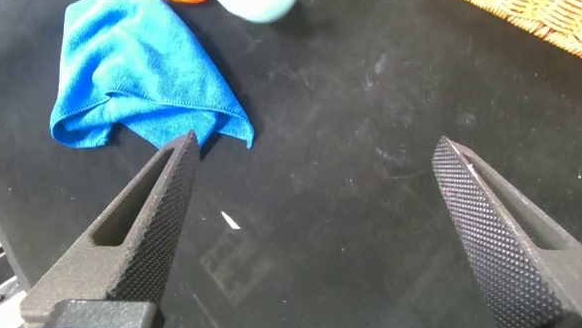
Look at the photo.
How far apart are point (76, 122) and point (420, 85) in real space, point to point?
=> 12.4 in
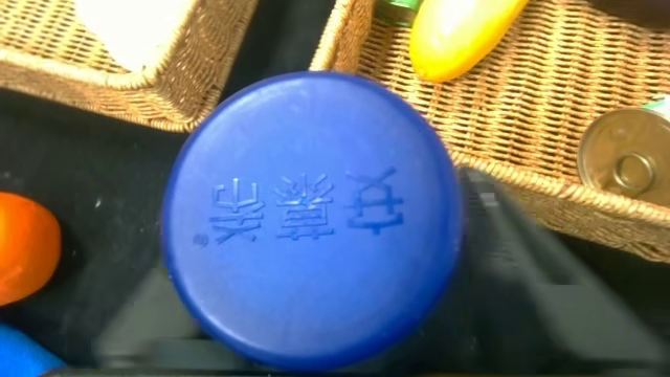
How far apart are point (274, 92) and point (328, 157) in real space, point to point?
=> 0.8 in
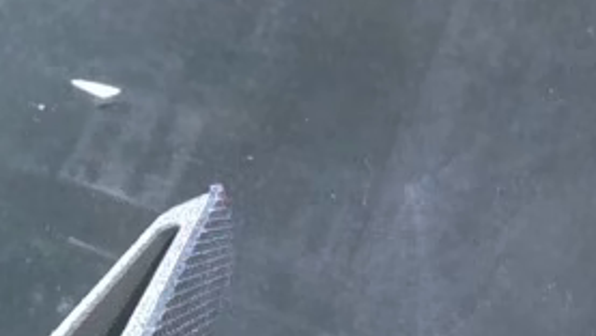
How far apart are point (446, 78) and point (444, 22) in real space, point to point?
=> 1.0 in
